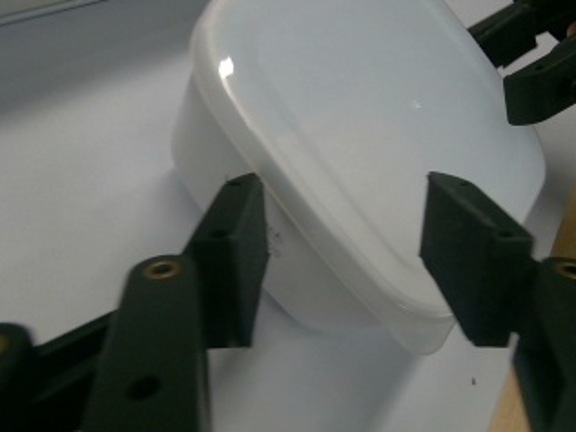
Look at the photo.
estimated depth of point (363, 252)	10.8 centimetres
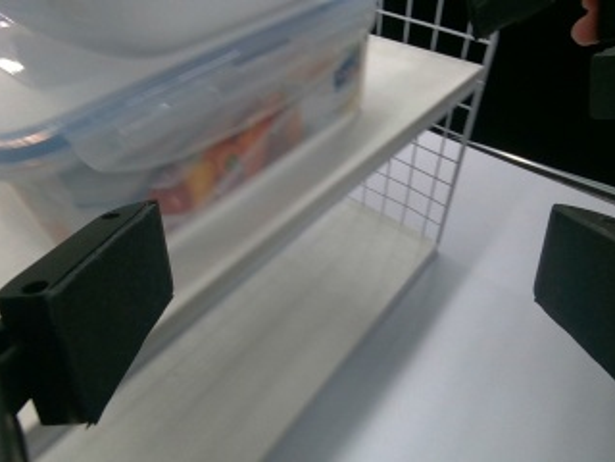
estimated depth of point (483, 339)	36.0 centimetres
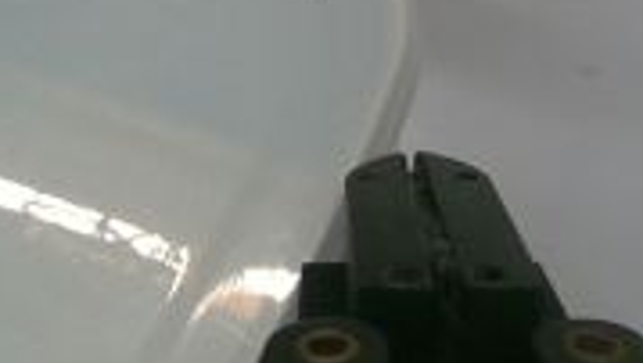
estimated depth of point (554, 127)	17.6 centimetres
